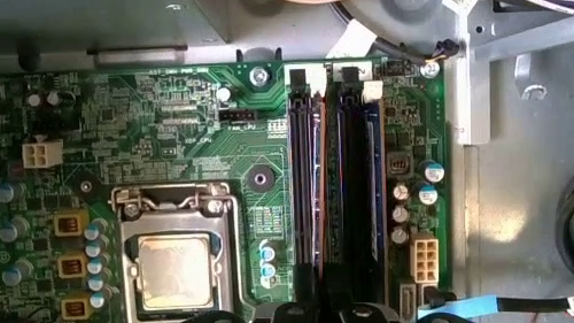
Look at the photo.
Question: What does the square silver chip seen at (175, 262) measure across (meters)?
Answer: 0.031 m

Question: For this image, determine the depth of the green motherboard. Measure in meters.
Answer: 0.194 m

